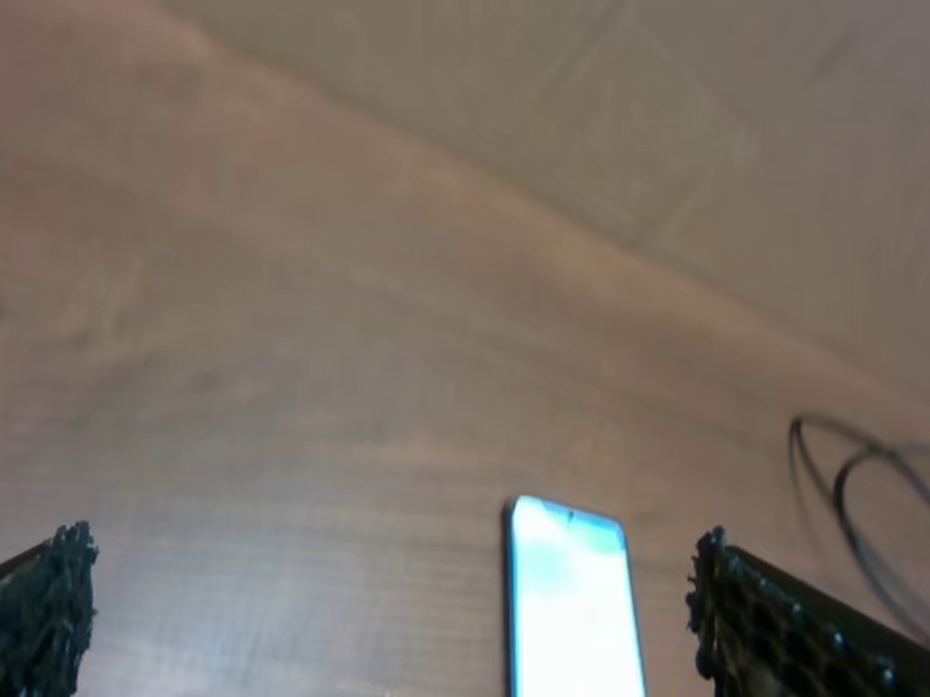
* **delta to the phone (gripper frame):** right by 9 centimeters, down by 17 centimeters and forward by 17 centimeters
